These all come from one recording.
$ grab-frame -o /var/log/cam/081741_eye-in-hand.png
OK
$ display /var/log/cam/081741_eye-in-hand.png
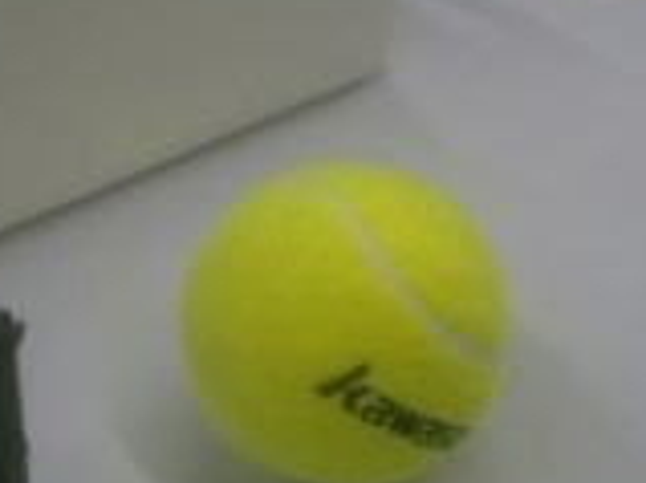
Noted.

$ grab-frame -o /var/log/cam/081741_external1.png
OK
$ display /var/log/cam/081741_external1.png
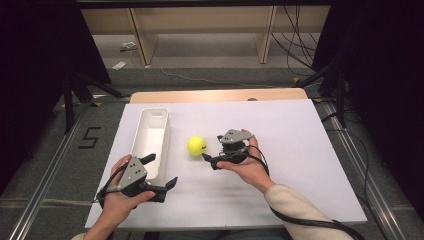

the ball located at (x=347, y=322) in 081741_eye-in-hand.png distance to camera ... 15.3 cm
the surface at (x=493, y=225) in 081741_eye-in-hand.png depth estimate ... 26.2 cm
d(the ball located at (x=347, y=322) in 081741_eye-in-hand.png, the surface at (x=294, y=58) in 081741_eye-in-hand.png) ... 14.9 cm
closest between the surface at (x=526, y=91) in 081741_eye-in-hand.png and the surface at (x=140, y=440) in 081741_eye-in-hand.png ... The surface at (x=140, y=440) in 081741_eye-in-hand.png
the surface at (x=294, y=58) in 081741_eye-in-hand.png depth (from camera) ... 28.4 cm
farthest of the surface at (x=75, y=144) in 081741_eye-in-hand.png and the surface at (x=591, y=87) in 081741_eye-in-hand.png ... The surface at (x=591, y=87) in 081741_eye-in-hand.png
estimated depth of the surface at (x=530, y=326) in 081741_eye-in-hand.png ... 23.1 cm
